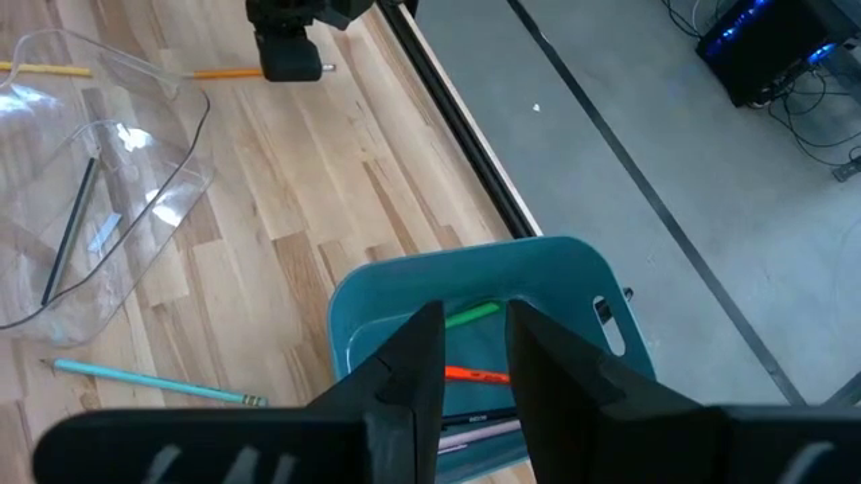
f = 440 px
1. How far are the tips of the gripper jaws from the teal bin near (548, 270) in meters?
0.378 m
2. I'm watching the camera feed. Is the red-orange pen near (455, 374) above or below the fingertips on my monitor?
below
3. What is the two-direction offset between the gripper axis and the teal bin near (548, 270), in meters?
0.107 m to the right, then 0.138 m down
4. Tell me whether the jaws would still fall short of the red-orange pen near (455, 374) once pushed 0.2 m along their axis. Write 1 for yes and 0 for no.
1
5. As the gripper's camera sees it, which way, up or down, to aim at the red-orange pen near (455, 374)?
down
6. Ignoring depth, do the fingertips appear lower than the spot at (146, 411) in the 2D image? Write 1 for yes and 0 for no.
0
